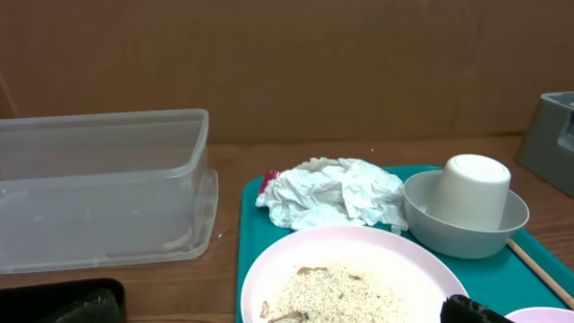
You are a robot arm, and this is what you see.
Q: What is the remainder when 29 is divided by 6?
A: The remainder is 5.
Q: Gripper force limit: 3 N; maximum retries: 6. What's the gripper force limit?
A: 3 N
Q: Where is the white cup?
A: In the grey bowl
Q: Sideways, where's the napkins near (x=332, y=193) compared to the fingertips?
A: 6.0 centimeters to the right.
Q: The cup near (x=473, y=188) - right of the hand or not?
A: yes
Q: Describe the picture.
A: A teal tray on a wooden surface holds a plate with crumbs, a crumpled white tissue and a bowl with an upside-down cup in it, with a clear plastic container to the left.
Q: Is the large plate near (x=428, y=287) further left than the gripper is?
A: no
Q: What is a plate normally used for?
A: Serving food
